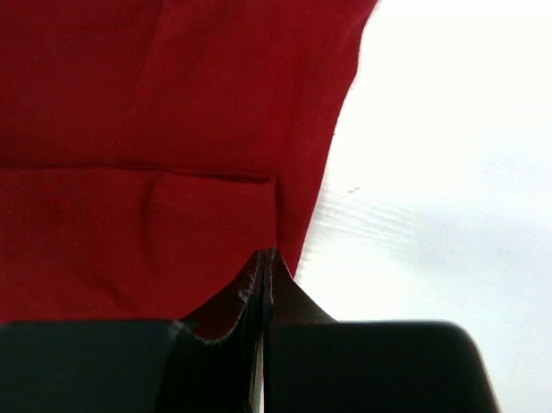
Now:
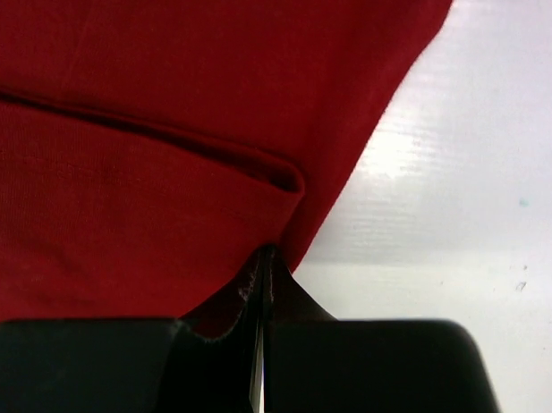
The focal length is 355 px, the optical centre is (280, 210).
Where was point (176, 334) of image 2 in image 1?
on the gripper
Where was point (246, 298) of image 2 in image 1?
on the gripper
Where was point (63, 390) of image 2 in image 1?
on the gripper
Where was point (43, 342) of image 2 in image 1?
on the gripper
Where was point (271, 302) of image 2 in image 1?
on the gripper
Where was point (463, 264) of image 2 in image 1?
out of view
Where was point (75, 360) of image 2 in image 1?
on the gripper
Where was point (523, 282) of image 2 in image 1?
out of view
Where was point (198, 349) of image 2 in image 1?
on the gripper
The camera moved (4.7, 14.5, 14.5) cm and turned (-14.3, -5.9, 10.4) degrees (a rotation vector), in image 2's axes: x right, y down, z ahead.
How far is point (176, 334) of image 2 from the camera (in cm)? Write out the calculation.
Match in image 1: it moves with the camera, so can't triangulate
Estimated depth ≈ 3.4 cm
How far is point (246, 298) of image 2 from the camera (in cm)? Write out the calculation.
Match in image 1: it moves with the camera, so can't triangulate
Estimated depth ≈ 9.2 cm
